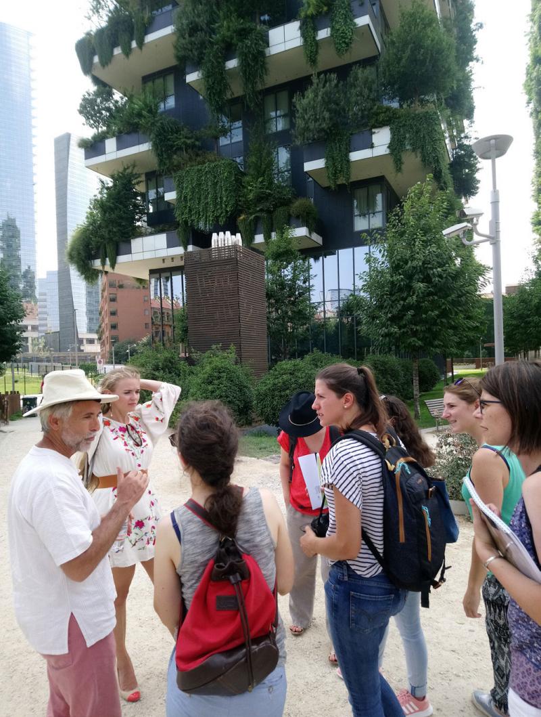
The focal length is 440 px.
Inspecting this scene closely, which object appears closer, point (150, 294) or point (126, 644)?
point (126, 644)

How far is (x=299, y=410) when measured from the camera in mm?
3014

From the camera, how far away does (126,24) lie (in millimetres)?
22938

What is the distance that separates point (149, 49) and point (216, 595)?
28.3 m

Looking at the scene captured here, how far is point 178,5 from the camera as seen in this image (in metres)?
22.8

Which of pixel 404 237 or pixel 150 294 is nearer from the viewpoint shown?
pixel 404 237

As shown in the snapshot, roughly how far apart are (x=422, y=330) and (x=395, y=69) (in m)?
11.9

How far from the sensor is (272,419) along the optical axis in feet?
35.3

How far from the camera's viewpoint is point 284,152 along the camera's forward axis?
2220 cm

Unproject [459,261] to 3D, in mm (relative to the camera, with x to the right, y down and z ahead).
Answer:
(5891, -3035, 13812)

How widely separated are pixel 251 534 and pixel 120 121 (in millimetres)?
27056

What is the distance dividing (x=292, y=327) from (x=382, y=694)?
720 inches

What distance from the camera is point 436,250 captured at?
13.2 metres

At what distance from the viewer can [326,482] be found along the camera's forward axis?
5.89ft

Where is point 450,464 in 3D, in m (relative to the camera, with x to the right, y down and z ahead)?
(2.33, 1.38, 5.76)

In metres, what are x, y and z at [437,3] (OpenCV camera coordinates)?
(9.09, -19.25, 24.08)

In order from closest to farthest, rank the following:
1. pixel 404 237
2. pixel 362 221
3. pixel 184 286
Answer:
pixel 404 237, pixel 362 221, pixel 184 286

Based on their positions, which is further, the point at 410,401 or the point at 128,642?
the point at 410,401

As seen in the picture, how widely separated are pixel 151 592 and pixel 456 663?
2.69m

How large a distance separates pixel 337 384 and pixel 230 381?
8741 millimetres

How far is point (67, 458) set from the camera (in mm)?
1910

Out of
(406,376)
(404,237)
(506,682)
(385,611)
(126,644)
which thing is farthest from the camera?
(406,376)

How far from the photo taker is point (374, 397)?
2086 millimetres
